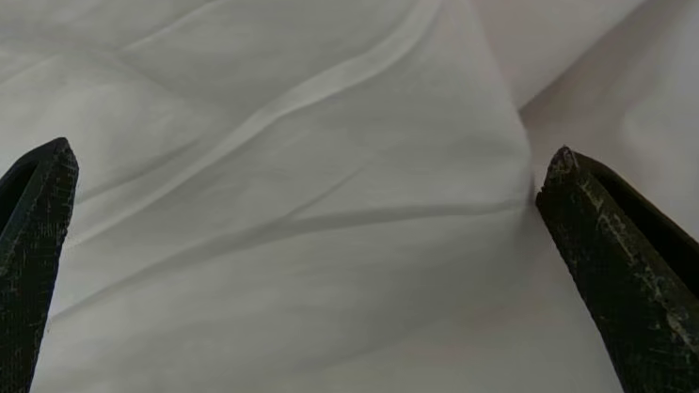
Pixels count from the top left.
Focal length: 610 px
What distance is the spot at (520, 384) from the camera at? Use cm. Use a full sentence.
From the lens, the spot at (520, 384) is about 14.4 centimetres away.
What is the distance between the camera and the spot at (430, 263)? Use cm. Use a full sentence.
From the viewpoint of this photo, the spot at (430, 263) is 13.0 centimetres away.
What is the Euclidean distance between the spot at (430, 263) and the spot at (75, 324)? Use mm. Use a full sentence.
Between the spot at (430, 263) and the spot at (75, 324), the distance is 87 millimetres.
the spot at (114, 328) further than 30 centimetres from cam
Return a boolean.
False
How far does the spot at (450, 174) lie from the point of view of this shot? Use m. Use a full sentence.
From the lens, the spot at (450, 174) is about 0.123 metres away.
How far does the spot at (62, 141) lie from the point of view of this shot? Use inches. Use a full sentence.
Looking through the camera, the spot at (62, 141) is about 4.3 inches away.
